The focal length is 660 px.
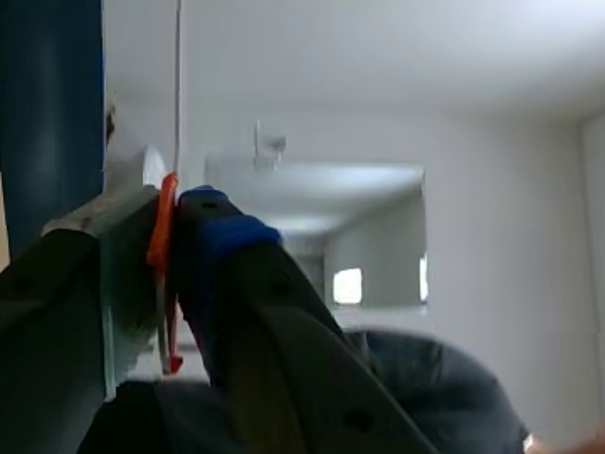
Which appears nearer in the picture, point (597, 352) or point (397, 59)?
point (397, 59)

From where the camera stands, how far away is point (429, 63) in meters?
2.34

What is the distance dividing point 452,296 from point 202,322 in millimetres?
2788

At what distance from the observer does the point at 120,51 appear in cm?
222.1

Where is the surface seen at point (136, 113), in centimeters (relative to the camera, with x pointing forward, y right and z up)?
(271.9, -70.3, 48.0)

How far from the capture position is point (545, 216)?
2.88 metres

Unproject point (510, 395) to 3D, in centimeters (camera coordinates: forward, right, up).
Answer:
(277.8, 82.7, -67.8)

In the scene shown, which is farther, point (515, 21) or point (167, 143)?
point (167, 143)

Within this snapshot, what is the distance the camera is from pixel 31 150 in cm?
55.2

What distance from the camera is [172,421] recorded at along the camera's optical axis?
1.14m

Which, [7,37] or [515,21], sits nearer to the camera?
[7,37]

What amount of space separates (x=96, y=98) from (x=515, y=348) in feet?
8.27

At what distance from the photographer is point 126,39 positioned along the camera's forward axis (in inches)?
84.44

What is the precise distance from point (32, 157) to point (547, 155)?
2695mm

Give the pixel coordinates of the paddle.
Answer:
(180, 98)

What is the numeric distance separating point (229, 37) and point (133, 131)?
0.77 m

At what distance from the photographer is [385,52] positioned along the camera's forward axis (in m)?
2.25

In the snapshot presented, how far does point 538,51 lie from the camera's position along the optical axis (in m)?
2.24
